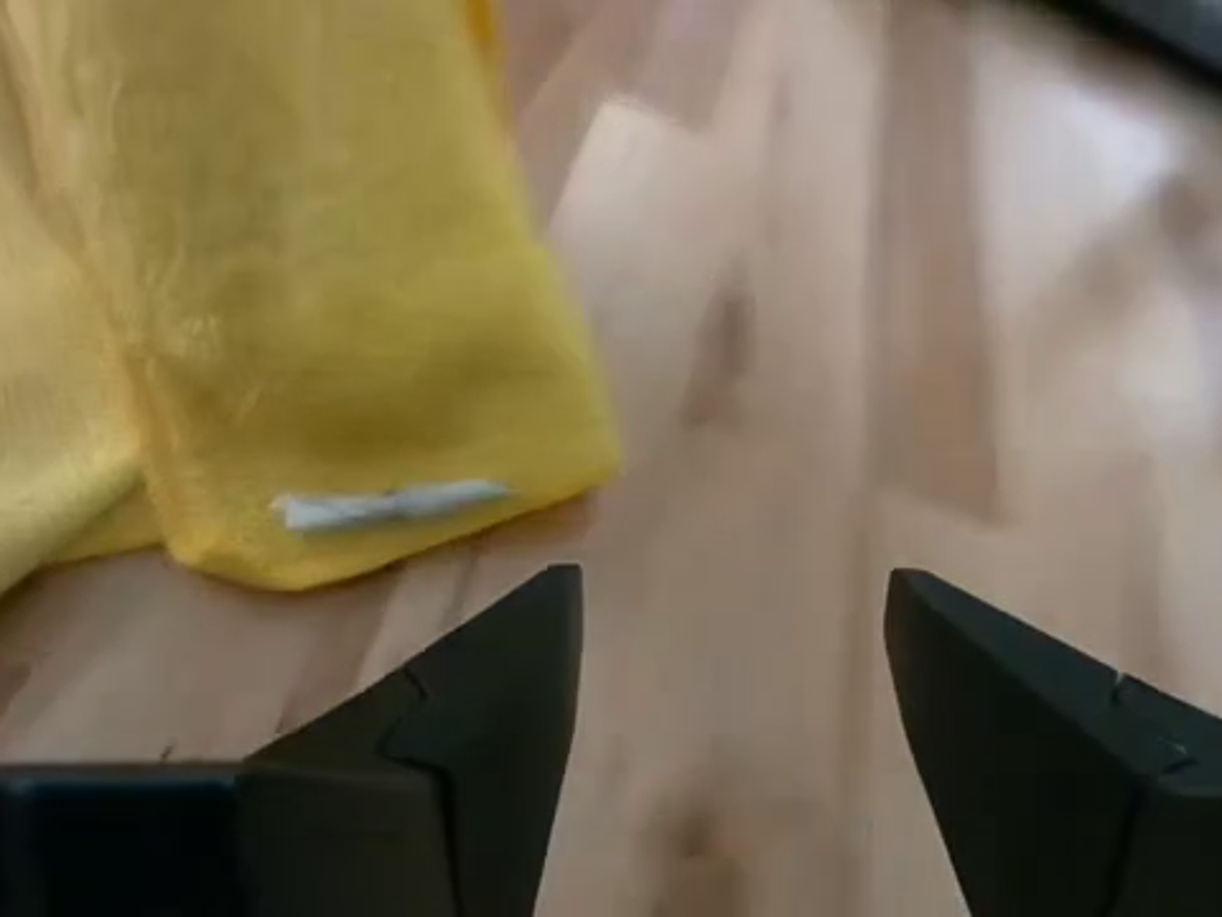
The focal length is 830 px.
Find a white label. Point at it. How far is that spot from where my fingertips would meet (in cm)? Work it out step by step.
Where the fingertips would meet: pixel (751, 610), depth ≈ 11.0 cm
White label: pixel (393, 505), depth ≈ 14.6 cm
Forward = object depth − fingertip depth = 14.6 − 11.0 = 3.6 cm
Right of the fingertips ≈ -6.0 cm
Down from the fingertips ≈ -1.2 cm
Total distance = √(forward² + right² + down²) = √(3.6² + (-6.0)² + (-1.2)²) = 7.1 cm
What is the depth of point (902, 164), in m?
0.287
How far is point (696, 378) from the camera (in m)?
0.202
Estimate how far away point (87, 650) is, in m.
0.128
